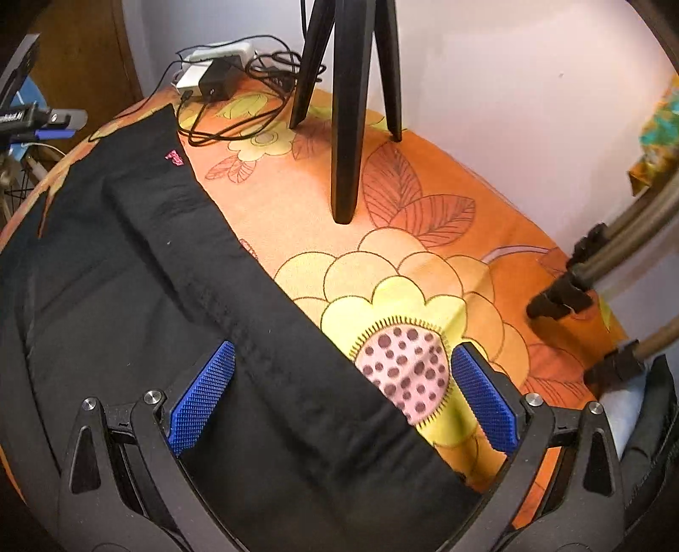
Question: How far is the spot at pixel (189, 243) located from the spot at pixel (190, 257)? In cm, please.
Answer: 1.0 centimetres

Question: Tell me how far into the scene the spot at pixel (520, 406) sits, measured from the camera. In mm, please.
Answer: 60 millimetres

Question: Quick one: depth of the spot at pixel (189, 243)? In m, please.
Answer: 0.134 metres

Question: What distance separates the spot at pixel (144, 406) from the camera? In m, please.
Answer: 0.056 metres

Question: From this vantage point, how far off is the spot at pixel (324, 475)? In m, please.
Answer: 0.084 metres

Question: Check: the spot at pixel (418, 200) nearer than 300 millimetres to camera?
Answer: Yes

